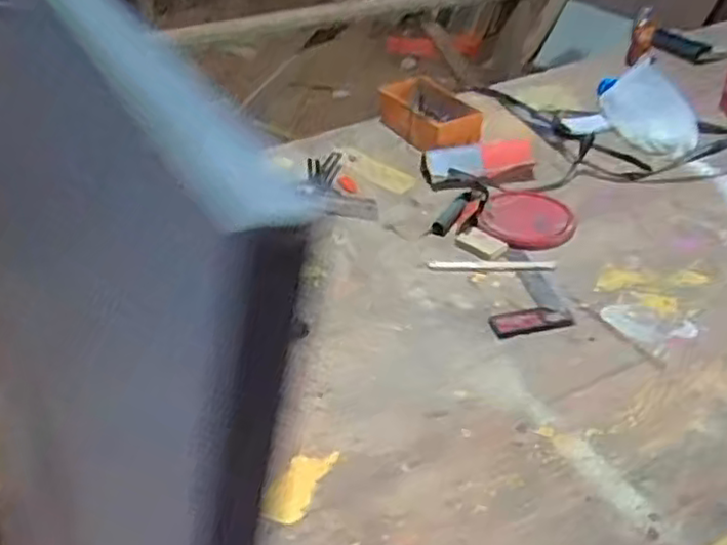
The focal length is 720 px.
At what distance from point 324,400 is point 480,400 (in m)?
0.211

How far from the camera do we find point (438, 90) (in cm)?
160.0

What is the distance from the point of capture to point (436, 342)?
1069 mm

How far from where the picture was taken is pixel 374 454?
908 millimetres

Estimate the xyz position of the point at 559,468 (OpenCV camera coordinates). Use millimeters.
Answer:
(237, 238, 871)

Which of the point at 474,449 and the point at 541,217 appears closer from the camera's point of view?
the point at 474,449

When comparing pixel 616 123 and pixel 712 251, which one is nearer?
pixel 712 251

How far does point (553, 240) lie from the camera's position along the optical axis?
51.28 inches

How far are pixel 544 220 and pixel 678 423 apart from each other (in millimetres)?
499

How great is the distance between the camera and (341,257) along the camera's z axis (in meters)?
1.259

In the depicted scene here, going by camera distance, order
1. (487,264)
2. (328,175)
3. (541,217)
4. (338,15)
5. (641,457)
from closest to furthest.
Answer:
(641,457) → (487,264) → (541,217) → (328,175) → (338,15)

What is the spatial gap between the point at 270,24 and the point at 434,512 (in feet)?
7.329

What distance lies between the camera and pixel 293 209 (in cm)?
139.2

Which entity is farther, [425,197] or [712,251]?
[425,197]

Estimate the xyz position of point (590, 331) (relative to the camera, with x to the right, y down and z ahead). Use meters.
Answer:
(0.341, 0.089, 1.083)

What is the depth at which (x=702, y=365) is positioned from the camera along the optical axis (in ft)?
3.344

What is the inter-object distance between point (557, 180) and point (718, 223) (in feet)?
1.013

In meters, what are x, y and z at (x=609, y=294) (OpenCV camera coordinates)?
(0.392, 0.035, 1.145)

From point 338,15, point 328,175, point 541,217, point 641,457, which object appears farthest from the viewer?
point 338,15

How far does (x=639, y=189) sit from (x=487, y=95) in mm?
474

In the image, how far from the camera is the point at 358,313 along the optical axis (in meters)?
1.120

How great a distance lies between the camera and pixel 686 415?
953mm

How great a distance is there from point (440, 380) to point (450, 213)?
43.4cm
